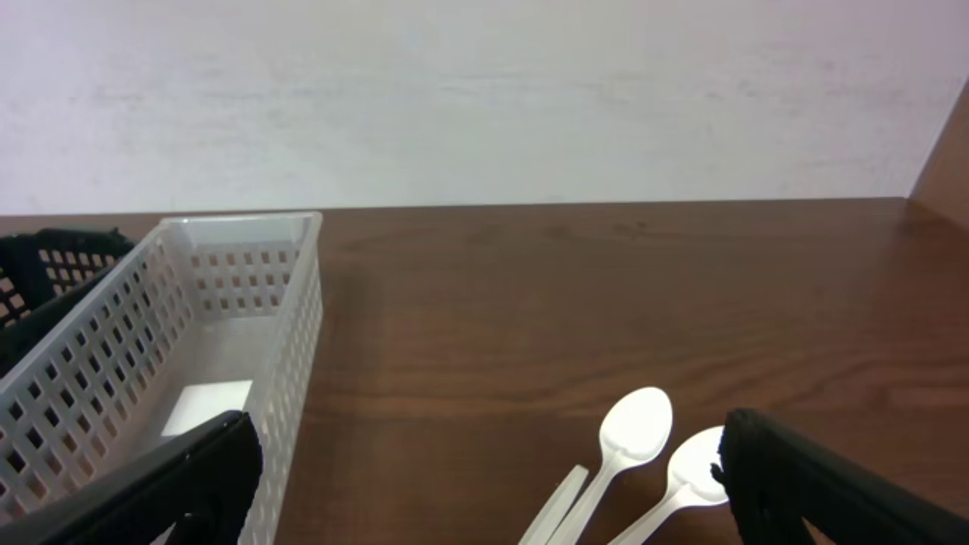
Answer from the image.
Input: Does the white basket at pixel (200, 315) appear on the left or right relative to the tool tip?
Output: left
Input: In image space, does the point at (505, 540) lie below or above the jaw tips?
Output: below
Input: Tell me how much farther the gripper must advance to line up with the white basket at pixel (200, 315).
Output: ~28.3 cm
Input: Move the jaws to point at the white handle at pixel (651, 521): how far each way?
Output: 9.0 cm right, 15.6 cm down
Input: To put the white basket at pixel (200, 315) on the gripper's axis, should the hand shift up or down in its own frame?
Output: down
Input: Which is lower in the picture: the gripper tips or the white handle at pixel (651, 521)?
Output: the white handle at pixel (651, 521)
